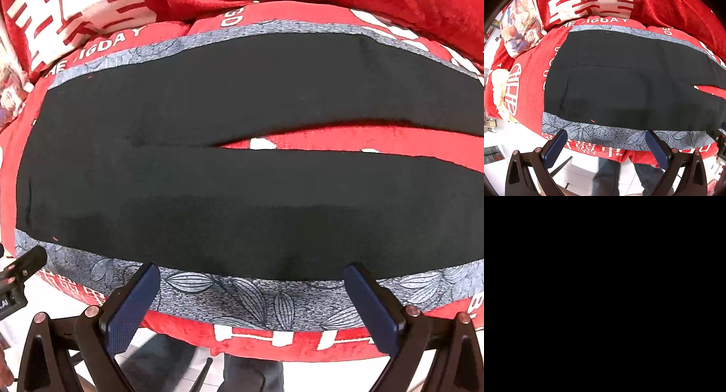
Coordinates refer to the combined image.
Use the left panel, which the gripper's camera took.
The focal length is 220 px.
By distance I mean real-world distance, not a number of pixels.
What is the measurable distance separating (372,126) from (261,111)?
115 mm

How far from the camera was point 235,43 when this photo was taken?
0.228m

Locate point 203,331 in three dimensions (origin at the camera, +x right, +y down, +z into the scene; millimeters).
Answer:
(-44, 148, 206)

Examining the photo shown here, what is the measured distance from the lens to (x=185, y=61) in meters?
0.242

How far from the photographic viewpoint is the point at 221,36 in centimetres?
23.6

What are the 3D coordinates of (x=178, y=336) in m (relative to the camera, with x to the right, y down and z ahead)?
(-0.083, 0.178, 0.230)

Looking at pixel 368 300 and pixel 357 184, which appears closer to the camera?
pixel 368 300

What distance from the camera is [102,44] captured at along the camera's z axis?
28.6cm

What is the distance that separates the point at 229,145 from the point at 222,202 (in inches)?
2.30

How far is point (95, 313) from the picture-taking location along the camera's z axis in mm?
64

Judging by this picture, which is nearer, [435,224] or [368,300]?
[368,300]

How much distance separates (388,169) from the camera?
17.2 cm

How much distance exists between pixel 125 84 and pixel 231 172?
8.51 inches

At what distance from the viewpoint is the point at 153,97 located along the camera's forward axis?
242mm

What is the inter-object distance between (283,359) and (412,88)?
0.354 m

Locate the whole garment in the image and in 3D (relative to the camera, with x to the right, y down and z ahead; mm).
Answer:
(257, 201), at (13, 5, 188)

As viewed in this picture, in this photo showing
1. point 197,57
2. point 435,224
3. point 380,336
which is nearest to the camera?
point 380,336

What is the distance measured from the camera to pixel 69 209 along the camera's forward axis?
22.2cm
